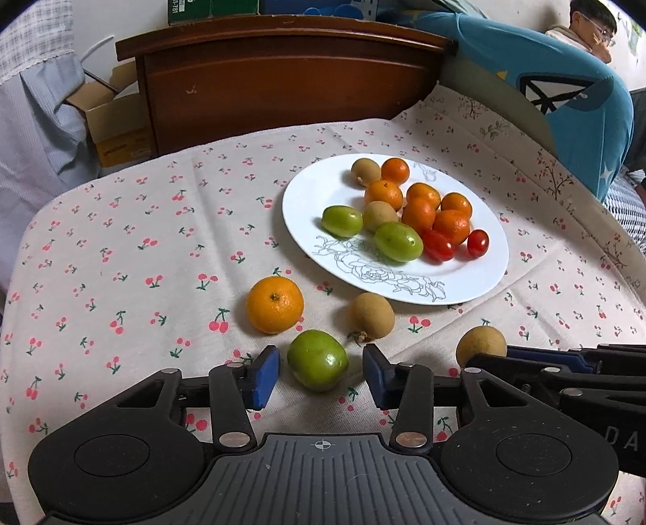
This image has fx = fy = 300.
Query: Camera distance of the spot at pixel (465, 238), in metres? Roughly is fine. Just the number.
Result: 0.23
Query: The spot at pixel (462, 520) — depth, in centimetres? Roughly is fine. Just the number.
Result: 4
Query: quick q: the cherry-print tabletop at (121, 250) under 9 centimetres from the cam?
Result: no
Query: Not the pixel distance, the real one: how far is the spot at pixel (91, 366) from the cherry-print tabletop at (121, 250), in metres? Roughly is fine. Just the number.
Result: 0.11
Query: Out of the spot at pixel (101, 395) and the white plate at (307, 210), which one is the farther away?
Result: white plate at (307, 210)
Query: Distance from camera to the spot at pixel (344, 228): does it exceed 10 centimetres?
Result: yes
